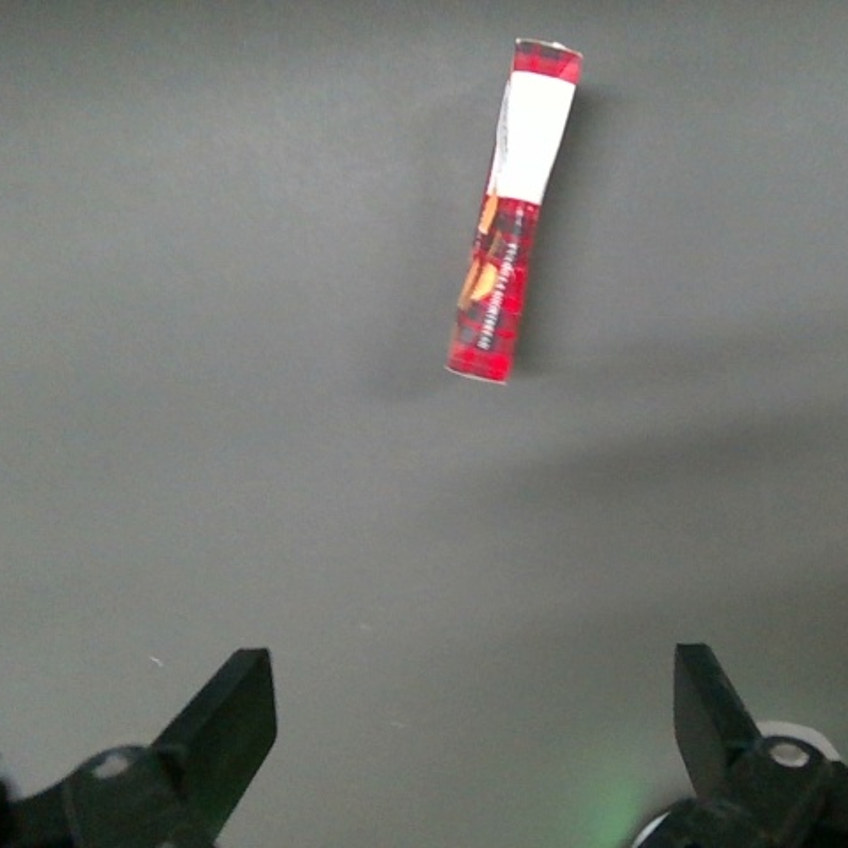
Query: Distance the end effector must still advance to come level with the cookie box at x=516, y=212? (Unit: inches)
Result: about 11.5 in
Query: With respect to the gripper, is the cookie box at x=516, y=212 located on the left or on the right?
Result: right
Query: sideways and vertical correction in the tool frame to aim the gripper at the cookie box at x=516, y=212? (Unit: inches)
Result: 0.5 in right / 5.7 in up
